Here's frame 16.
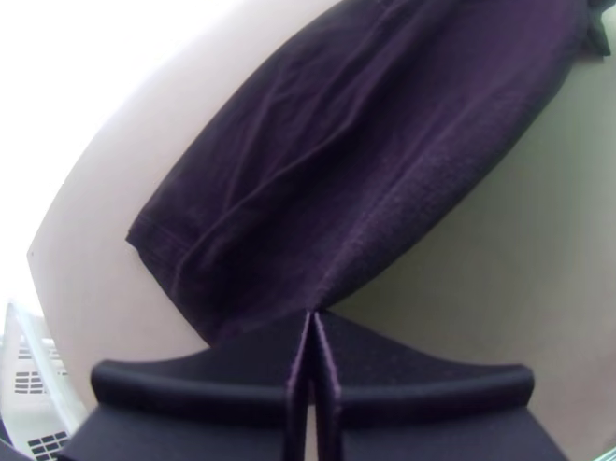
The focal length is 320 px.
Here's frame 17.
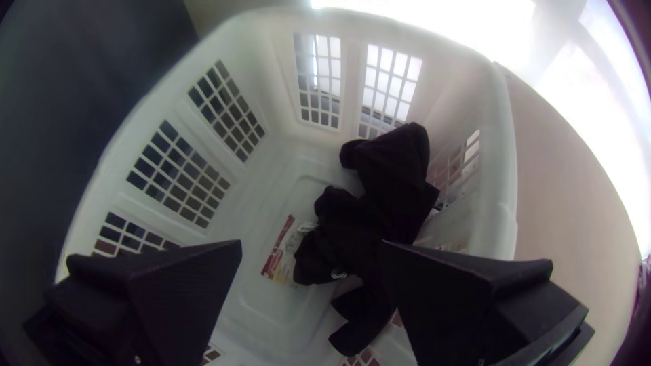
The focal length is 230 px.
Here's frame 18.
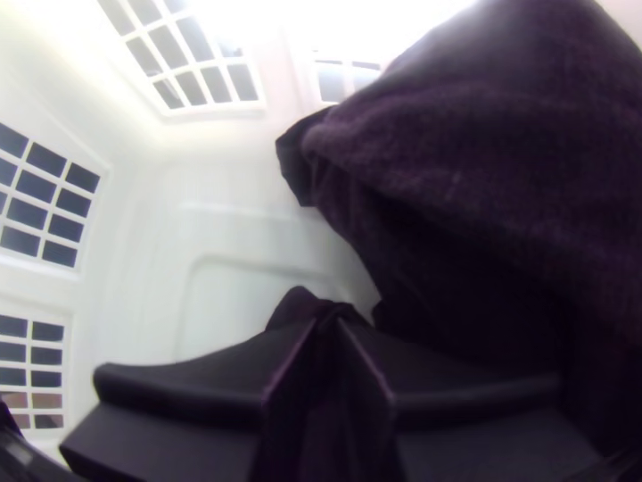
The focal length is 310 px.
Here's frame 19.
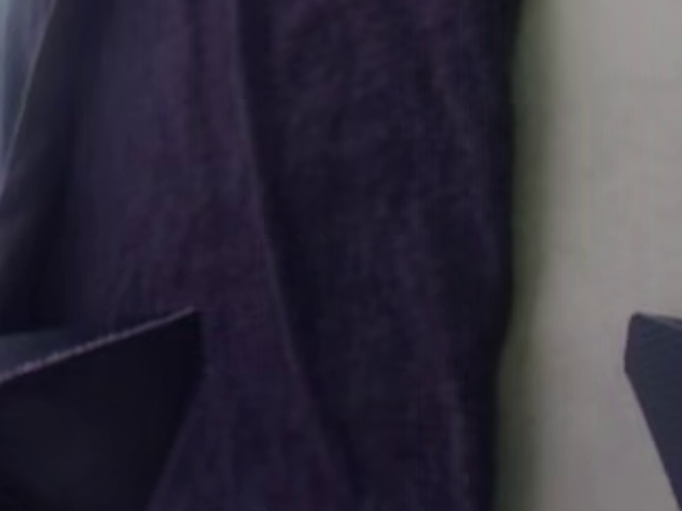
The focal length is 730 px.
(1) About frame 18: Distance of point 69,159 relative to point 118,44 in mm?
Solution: Just about 98 mm.
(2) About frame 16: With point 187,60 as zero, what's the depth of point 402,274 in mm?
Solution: Estimated -159 mm.
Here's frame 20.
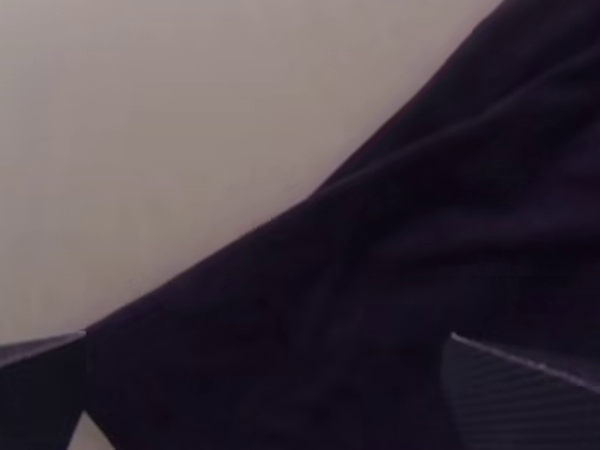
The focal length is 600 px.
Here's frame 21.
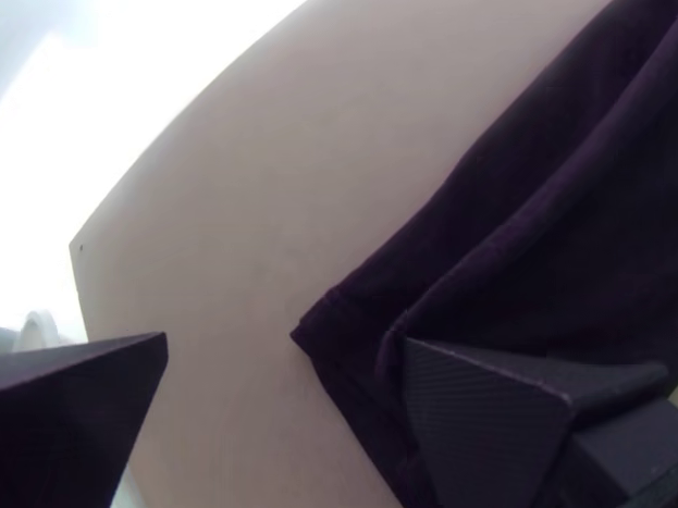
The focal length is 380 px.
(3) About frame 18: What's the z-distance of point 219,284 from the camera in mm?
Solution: I'd say 197 mm.
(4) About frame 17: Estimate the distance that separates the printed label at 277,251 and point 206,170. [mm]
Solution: Best guess: 188 mm.
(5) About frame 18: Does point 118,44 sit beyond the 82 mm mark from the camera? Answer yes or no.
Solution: Yes.
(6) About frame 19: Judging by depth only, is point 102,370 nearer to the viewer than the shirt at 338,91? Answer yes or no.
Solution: Yes.
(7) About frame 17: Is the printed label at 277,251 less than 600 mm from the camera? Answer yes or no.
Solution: Yes.
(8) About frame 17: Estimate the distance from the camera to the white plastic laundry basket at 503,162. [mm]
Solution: I'd estimate 144 mm.
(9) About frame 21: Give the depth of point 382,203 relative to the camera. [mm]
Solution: 216 mm, roughly.
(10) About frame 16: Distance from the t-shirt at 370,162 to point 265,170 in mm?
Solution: Looks like 92 mm.
